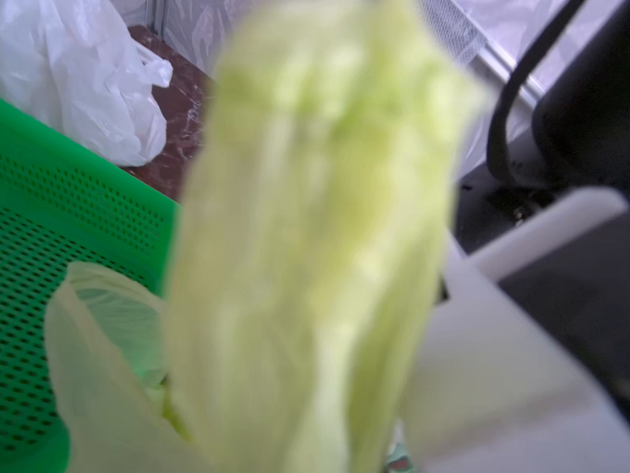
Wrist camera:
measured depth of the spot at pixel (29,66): 25.5cm
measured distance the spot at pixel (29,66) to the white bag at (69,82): 3.9cm
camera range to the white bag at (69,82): 25.9cm
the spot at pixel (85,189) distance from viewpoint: 28.8cm
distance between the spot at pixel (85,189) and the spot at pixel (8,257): 9.7cm
